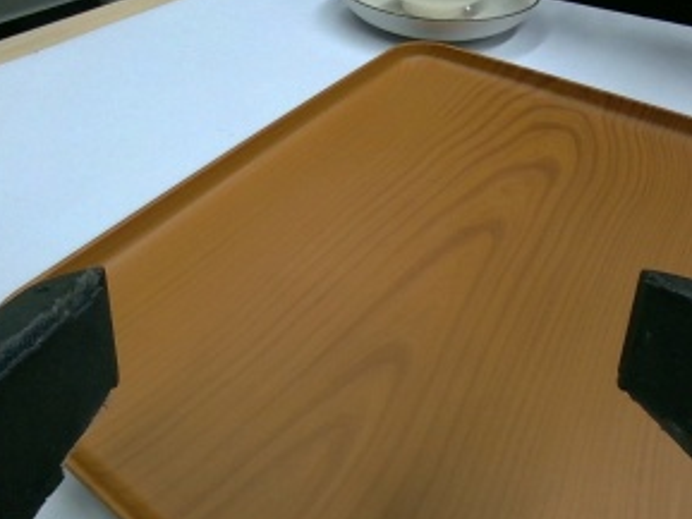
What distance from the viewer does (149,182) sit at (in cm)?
29.9

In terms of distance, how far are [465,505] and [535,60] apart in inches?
14.45

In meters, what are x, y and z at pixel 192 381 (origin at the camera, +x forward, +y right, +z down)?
(0.207, -0.062, 0.049)

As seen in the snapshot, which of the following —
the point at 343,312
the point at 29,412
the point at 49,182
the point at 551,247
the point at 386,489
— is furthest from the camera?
the point at 49,182

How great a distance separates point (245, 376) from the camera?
210 mm

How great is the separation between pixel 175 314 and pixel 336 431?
0.292 ft

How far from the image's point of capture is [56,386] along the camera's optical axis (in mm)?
68

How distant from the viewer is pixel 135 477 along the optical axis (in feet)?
0.59

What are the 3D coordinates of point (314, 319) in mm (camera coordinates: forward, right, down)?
(232, -14, 27)

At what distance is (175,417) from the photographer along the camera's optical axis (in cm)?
19.6

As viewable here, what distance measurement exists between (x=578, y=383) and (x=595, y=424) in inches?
0.70

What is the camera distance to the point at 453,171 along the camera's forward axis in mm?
314

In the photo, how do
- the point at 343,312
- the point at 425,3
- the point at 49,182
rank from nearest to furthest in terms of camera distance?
1. the point at 343,312
2. the point at 49,182
3. the point at 425,3

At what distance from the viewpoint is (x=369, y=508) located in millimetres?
178

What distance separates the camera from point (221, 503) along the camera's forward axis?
0.577 feet

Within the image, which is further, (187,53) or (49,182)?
(187,53)

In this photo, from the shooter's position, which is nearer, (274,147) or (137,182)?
(137,182)

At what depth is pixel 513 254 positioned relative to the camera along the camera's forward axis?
10.53 inches

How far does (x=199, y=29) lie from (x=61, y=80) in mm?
130

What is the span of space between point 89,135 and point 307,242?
176 mm

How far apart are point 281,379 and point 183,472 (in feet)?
0.17

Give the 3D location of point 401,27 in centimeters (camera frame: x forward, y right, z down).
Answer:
(43.4, 4.6, -19.4)

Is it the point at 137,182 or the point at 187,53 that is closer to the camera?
the point at 137,182
